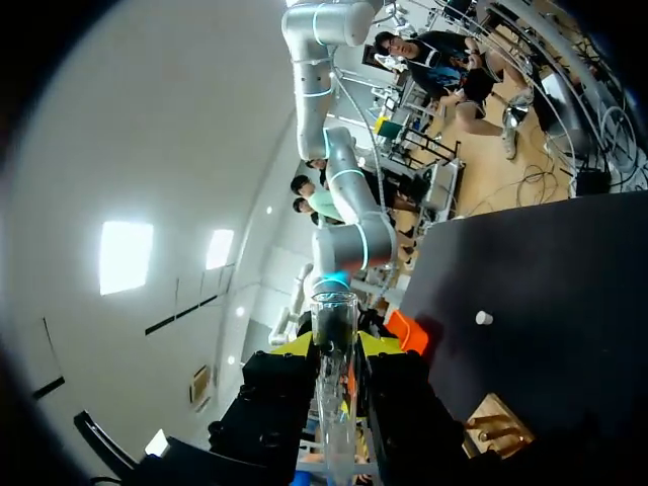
Q: Would you say point x=418, y=323 is behind point x=466, y=153, depth-wise, from the camera's view?
A: No.
Q: What's the camera depth reading for point x=230, y=399?
A: 4.13m.
Q: Find the distance between point x=510, y=186 and the camera.
A: 1.09m.
